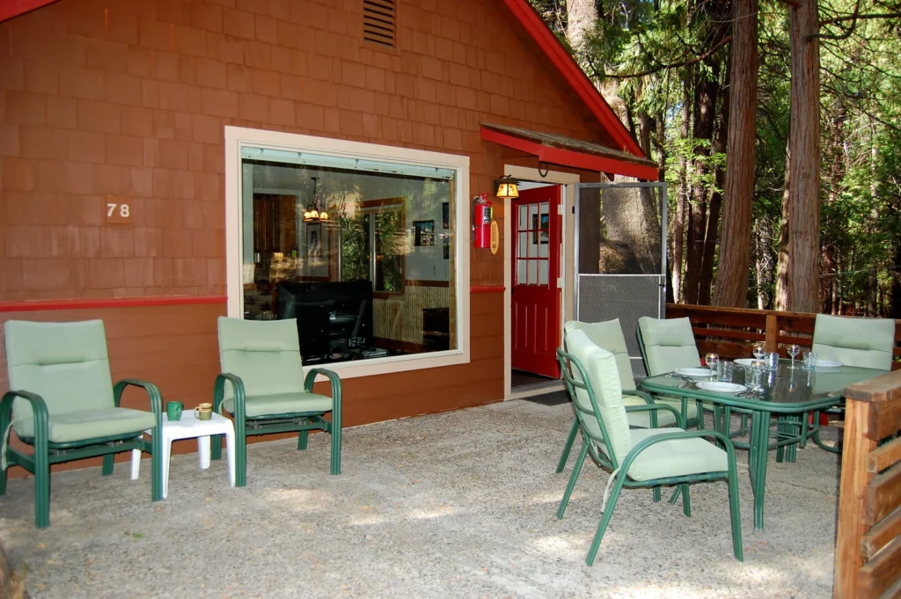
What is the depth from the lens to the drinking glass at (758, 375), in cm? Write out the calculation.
Edges: (757, 360), (757, 391)
Actual size across the view ≈ 17.5 cm
Apparent size = 391 − 360 = 31 px
Focal length ≈ 730 px
Depth = focal length × actual size / apparent size = 730 × 17.5 / 31 = 412.1 cm
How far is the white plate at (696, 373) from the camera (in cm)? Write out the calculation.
Edges: (675, 372), (713, 372)
Actual size across the view ≈ 21.0 cm
Apparent size = 713 − 675 = 38 px
Depth = focal length × actual size / apparent size = 730 × 21.0 / 38 = 403.4 cm
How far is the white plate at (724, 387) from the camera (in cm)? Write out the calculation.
Edges: (695, 384), (746, 389)
Actual size across the view ≈ 25.9 cm
Apparent size = √((746 − 695)² + (389 − 384)²) = 51 px
Depth = focal length × actual size / apparent size = 730 × 25.9 / 51 = 370.7 cm
